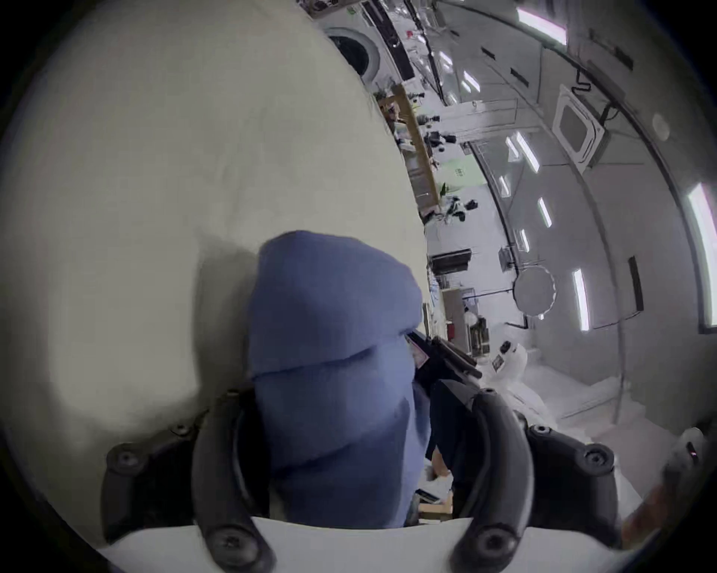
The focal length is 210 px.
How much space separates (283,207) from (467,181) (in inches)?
219.67

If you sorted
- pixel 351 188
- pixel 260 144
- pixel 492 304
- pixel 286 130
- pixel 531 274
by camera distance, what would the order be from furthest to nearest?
pixel 492 304 → pixel 531 274 → pixel 351 188 → pixel 286 130 → pixel 260 144

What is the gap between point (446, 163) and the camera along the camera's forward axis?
4.55 meters

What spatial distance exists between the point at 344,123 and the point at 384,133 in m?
0.42

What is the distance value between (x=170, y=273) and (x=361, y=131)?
0.40 m

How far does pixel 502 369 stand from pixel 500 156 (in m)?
8.96

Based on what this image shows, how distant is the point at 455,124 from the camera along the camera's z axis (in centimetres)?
470.8

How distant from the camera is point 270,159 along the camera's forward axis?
0.12 metres

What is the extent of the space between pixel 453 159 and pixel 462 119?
71.22 inches

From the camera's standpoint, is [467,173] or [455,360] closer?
[455,360]

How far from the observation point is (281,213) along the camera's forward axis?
4.74 inches

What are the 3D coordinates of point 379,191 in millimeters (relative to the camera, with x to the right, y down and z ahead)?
(37, -168, 347)

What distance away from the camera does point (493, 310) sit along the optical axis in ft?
19.48

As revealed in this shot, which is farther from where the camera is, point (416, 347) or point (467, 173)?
point (467, 173)

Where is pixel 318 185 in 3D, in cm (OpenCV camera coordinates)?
(-3.5, -8.7, 16.6)

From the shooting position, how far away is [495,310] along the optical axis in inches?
232.89

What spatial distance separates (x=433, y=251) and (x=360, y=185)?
503.9 cm

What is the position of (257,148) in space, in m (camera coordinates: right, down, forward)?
(-0.063, -0.086, 0.104)

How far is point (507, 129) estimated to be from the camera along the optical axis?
4.47m

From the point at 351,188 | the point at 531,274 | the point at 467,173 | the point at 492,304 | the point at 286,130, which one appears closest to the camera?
the point at 286,130

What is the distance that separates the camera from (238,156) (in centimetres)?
9.0

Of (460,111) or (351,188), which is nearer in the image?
(351,188)

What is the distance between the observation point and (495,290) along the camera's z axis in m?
5.96
